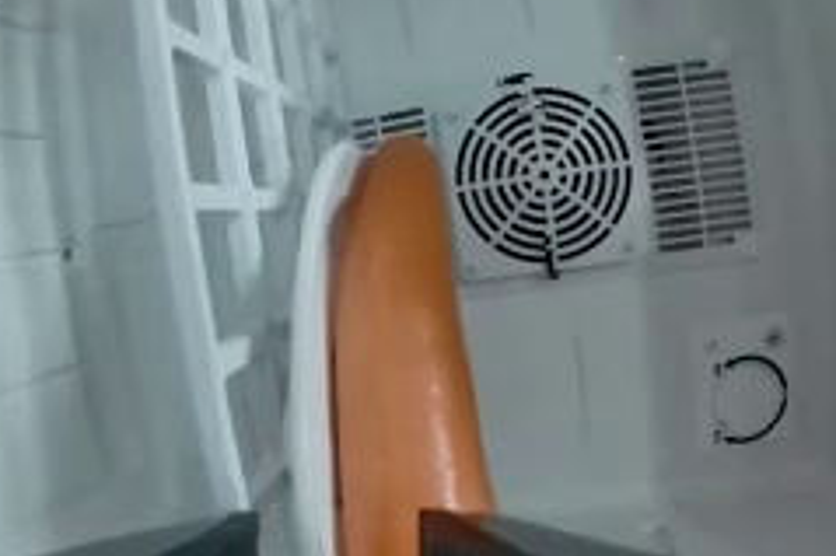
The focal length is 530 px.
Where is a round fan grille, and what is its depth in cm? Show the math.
Location: (540, 173)
Edges: (469, 126), (618, 225)
Apparent span = sqrt((618 - 469)^2 + (225 - 126)^2) = 179 px
Physical span: about 8.5 cm
Distance from the camera = focal length * physical span / apparent span = 530 * 8.5 / 179 = 25.2 cm
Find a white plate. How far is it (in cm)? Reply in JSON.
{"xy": [316, 515], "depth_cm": 12.7}
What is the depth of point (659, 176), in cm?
22.6
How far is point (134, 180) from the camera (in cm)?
29.2
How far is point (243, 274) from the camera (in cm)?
12.1
